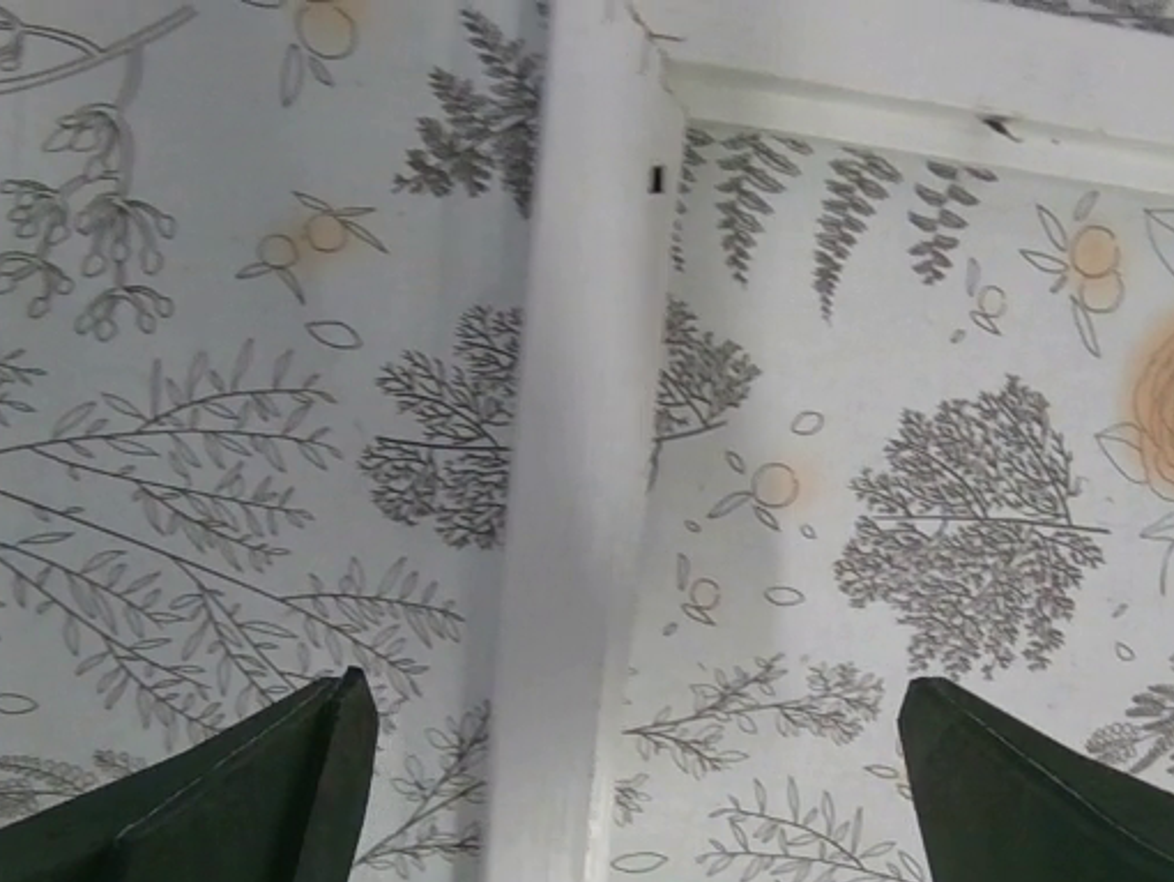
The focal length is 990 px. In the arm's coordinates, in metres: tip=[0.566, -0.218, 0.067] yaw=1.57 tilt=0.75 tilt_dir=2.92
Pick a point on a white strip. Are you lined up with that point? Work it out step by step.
White strip: at (601, 224)
Where the gripper would land if lowered straight down: (592, 623)
Gap right in the image ~ 0.000 m
Gap up in the image ~ 0.073 m
Image right, in the arm's axes = (cos(yaw), sin(yaw)) = (cos(1.57), sin(1.57)) = (0.001, 1.000)
Image up, in the arm's axes = (-sin(yaw), cos(yaw)) = (-1.000, 0.001)
Move = gap right * image right + gap up * image up = 0.000 * (0.001, 1.000) + 0.073 * (-1.000, 0.001) = (-0.073, 0.000) m
New position = tip + move = (0.566, -0.218) + (-0.073, 0.000) = (0.493, -0.218) m
Distance to move = sqrt((-0.073)**2 + 0.000**2) = 0.073 m
Lined up (within 0.02 m)? 0.073 >= 0.02, so no
